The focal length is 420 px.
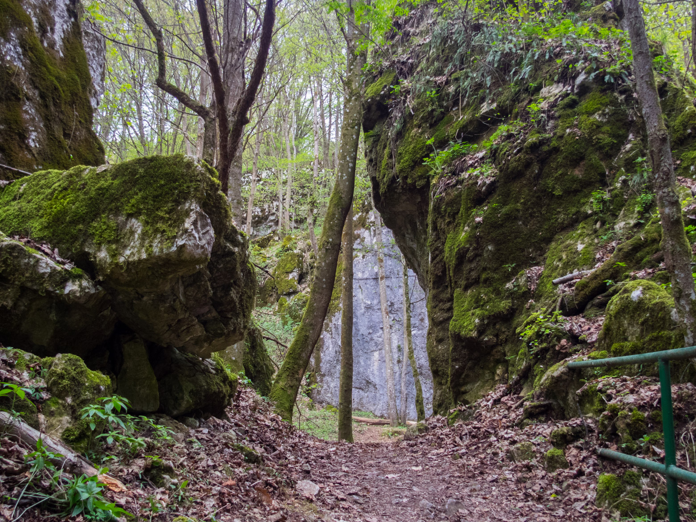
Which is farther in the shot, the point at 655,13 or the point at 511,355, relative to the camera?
the point at 655,13

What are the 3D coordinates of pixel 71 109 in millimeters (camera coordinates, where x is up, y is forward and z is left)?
(1871, 5108, 3421)

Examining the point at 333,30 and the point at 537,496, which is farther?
the point at 333,30

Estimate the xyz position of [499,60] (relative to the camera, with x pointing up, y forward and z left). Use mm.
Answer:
(4153, 8702, -3128)

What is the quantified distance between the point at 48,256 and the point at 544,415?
17.3 ft

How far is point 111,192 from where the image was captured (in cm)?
361

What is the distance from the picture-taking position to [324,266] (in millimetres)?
8072

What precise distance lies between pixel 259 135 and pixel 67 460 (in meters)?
22.2

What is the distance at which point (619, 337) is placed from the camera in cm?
415

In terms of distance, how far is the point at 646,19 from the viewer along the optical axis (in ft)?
38.3

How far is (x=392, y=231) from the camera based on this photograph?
469 inches

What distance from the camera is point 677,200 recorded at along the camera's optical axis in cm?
361

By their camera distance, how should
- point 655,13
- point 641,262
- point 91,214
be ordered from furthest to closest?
point 655,13 > point 641,262 > point 91,214

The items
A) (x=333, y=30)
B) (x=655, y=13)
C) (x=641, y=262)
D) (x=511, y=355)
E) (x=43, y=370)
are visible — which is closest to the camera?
(x=43, y=370)

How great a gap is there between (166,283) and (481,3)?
8.87m

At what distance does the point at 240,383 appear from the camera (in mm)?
7325

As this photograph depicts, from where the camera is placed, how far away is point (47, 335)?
334 cm

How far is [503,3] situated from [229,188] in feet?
23.2

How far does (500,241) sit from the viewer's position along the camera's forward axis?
7.37m

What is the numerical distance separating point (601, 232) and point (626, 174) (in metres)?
0.98

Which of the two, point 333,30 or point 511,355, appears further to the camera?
point 333,30

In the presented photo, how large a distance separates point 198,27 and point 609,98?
10.6 meters

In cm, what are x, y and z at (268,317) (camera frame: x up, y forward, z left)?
(-261, 1918, 366)
